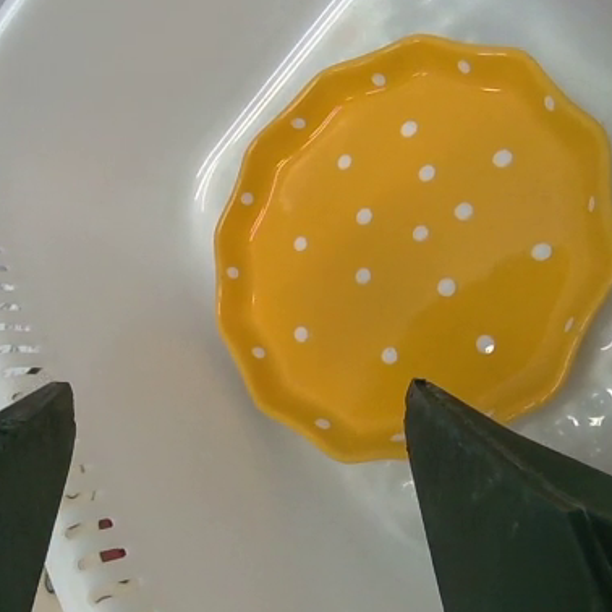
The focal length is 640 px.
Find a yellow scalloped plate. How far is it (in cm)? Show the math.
Location: (418, 227)
Opposite edges: (218, 313), (610, 176)
Span in pixels = √((610 − 218)² + (313 − 176)²) = 415 px
Real span ≈ 19.1 cm
Depth = focal length × real span ÷ span in pixels = 640 × 19.1 ÷ 415 = 29.5 cm
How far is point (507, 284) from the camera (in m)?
0.265
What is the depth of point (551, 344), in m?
0.248
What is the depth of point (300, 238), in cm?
33.4
